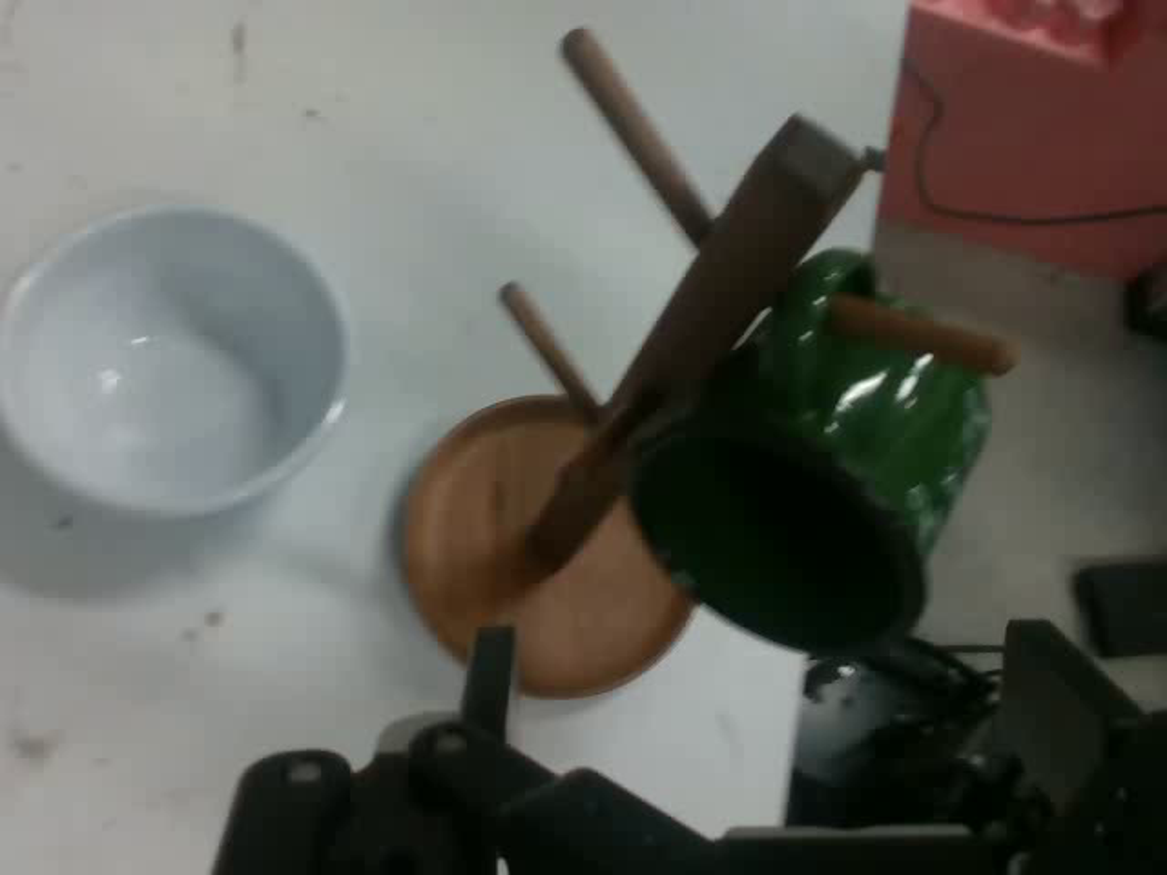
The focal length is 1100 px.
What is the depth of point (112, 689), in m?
0.47
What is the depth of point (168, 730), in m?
0.47
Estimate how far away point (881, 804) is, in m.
0.95
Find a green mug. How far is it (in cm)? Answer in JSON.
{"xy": [841, 529], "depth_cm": 34.0}
